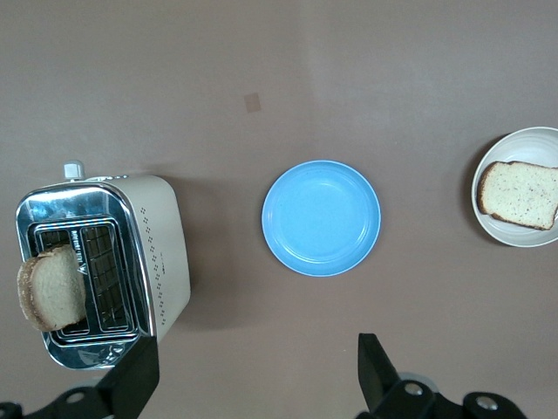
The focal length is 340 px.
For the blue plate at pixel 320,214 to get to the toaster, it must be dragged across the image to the left.
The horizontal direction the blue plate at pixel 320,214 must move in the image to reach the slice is left.
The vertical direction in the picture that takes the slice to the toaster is up.
